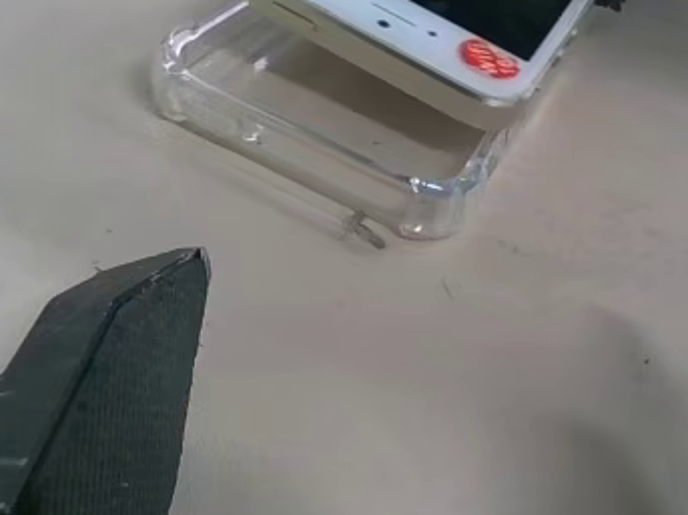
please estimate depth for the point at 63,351 I'd estimate 0.069 m.
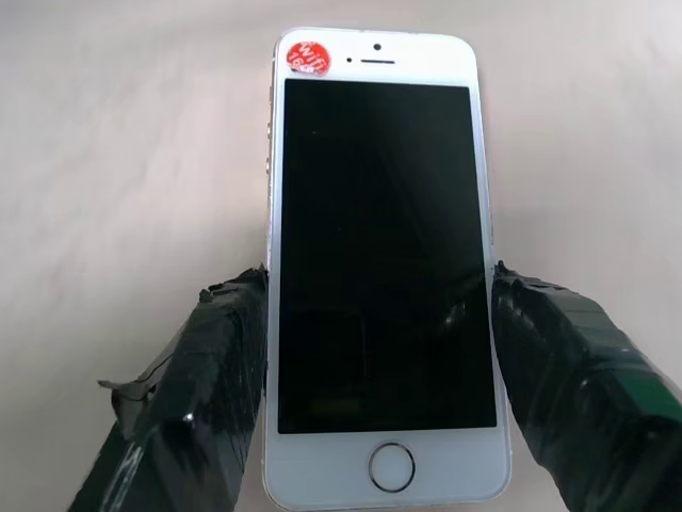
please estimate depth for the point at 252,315 I'd estimate 0.083 m.
